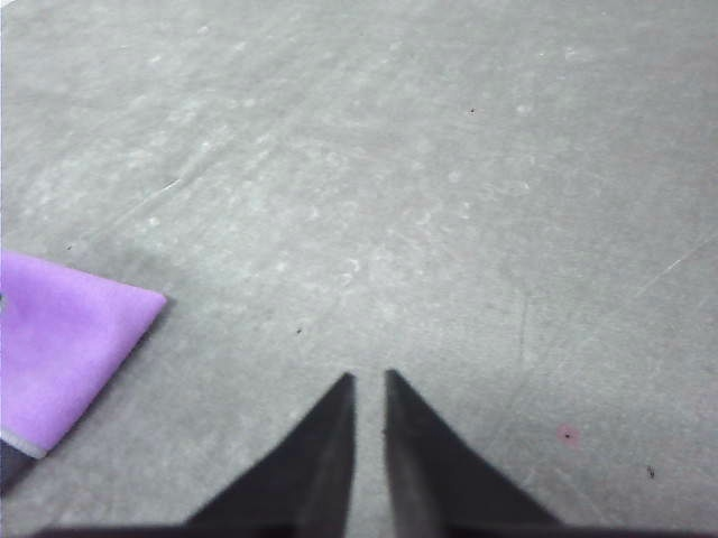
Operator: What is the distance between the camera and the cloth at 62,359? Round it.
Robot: That's 30 centimeters.
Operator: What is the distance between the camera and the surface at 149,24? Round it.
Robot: That's 66 centimeters.
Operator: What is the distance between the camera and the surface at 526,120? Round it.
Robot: That's 40 centimeters.
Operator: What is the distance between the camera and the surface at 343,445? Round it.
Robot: That's 10 centimeters.
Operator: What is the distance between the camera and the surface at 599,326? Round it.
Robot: That's 28 centimeters.
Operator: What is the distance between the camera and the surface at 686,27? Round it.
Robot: That's 45 centimeters.
